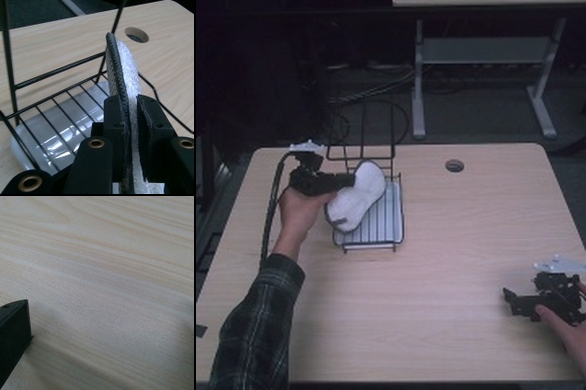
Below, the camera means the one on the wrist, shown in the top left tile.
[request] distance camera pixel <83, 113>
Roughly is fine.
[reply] roughly 8 inches
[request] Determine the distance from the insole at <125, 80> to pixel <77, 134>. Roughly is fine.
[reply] roughly 4 inches
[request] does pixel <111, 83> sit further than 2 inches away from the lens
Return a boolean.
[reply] true
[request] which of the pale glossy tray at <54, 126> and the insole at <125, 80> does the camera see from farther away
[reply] the pale glossy tray
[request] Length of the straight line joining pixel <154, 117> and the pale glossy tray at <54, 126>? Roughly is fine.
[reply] roughly 5 inches
